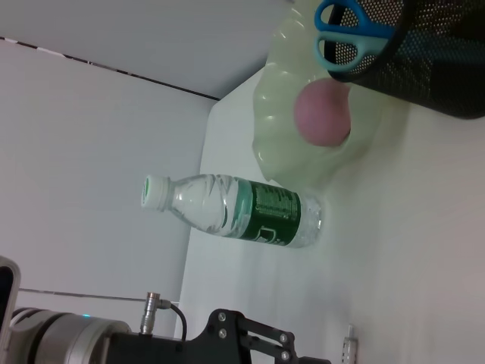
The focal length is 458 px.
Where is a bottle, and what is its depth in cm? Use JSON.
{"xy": [238, 210], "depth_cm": 42.8}
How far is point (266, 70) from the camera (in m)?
0.534
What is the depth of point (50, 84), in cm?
78.7
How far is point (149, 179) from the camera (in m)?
0.413
